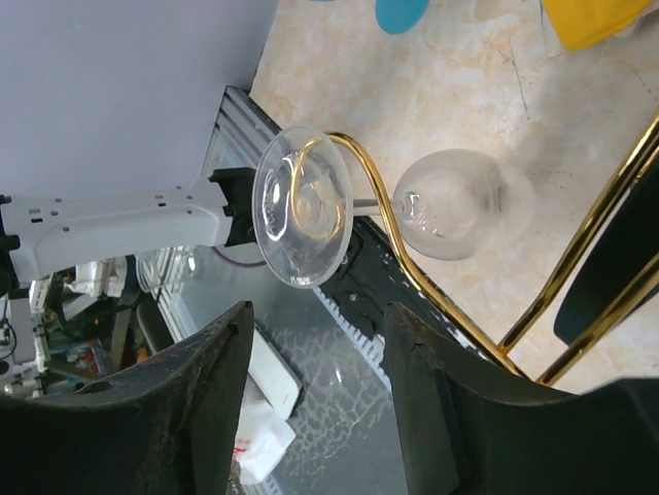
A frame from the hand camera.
<question>Need to know if the point at (x=245, y=51) is further from the camera than the point at (x=8, y=282). (yes/no)</question>
<answer>Yes</answer>
<question>Need depth of the point at (x=365, y=467) from the camera. Give it in centimetres. Round it. Just the number.</question>
<answer>52</answer>
<question>the point at (x=369, y=40) or the point at (x=607, y=108) nearer to camera</question>
<answer>point at (x=607, y=108)</answer>
<question>distance camera the point at (x=168, y=271)
Give it in centimetres. Round it. Just the number.</question>
<answer>95</answer>
